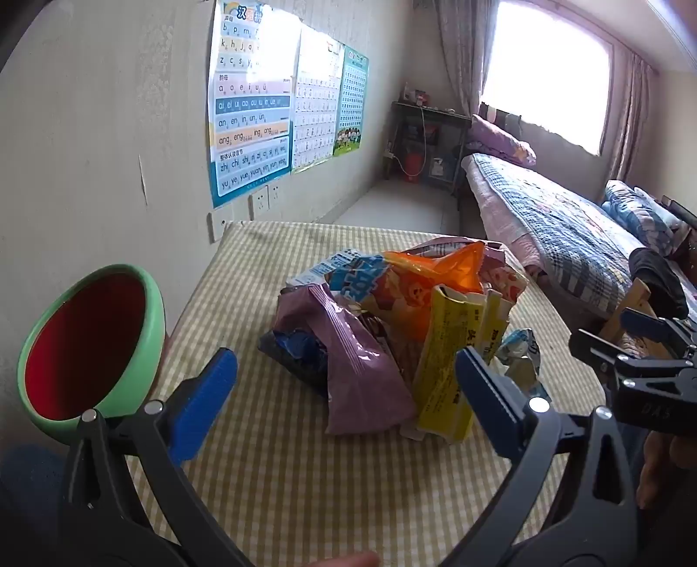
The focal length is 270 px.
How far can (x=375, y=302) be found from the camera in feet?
0.727

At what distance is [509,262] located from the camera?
1.462ft

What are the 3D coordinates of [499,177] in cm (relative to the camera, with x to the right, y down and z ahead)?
(68.5, -43.2, 101.2)

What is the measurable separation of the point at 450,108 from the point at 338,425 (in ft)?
8.984

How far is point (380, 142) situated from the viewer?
6.400ft

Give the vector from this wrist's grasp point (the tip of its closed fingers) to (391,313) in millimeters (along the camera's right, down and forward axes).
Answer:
(38, -2, 88)

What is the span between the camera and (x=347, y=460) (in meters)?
0.171

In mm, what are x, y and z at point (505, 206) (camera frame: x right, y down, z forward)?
(483, -204, 696)

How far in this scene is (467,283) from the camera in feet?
0.704

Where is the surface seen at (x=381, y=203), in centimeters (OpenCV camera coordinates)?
(24.3, -48.4, 180.7)

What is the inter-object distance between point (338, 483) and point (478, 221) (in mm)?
1425

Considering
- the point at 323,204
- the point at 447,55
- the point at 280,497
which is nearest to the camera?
the point at 280,497

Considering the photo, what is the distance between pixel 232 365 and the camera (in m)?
0.102

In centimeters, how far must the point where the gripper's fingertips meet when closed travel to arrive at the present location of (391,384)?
7.4

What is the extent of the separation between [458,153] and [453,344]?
7.978 feet

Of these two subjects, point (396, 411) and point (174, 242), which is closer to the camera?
point (396, 411)

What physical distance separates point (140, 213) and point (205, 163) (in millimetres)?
210

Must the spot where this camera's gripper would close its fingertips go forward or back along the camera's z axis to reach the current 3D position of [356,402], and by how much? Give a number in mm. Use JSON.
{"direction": "forward", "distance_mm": 41}

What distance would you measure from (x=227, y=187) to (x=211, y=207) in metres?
0.076

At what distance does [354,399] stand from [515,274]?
0.834ft

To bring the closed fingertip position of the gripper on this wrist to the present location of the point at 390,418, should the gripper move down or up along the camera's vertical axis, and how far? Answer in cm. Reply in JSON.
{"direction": "down", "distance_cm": 7.4}

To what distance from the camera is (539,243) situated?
44.4 cm

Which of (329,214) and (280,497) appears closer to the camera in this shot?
(280,497)

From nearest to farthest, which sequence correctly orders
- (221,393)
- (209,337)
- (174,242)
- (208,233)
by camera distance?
(221,393), (209,337), (174,242), (208,233)

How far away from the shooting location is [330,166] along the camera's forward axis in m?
1.256

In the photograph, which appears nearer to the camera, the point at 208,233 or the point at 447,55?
the point at 208,233

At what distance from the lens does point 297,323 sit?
20.5 cm
